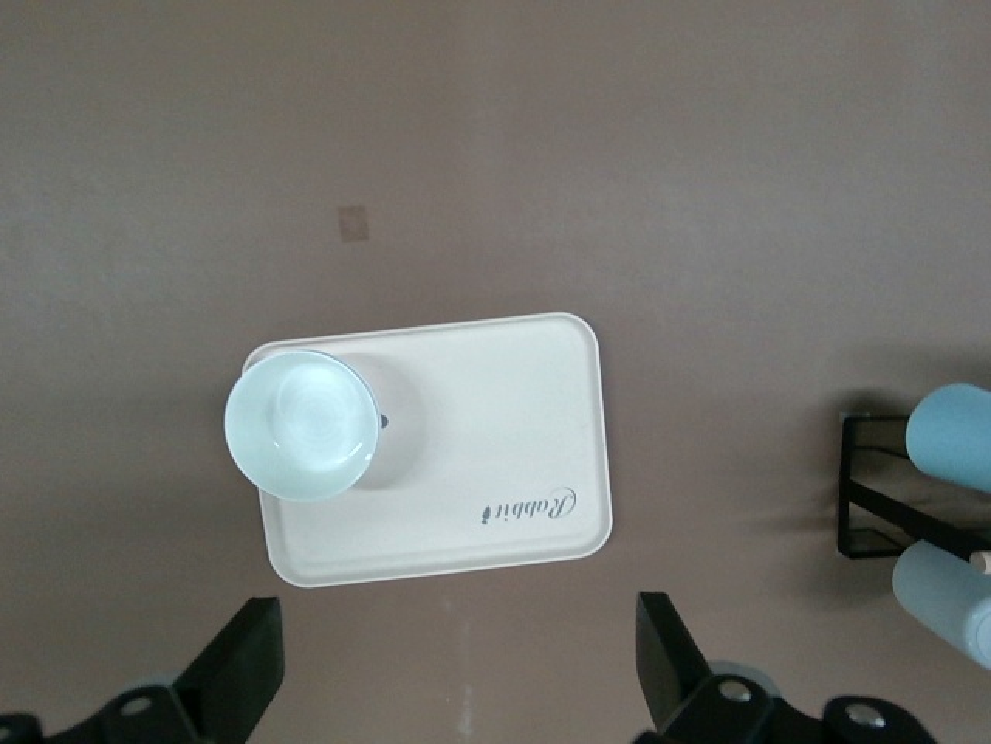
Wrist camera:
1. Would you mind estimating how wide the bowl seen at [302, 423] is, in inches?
Maybe 4.7 in.
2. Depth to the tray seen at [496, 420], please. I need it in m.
Close to 0.530 m.
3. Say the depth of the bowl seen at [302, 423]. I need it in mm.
Around 508 mm.
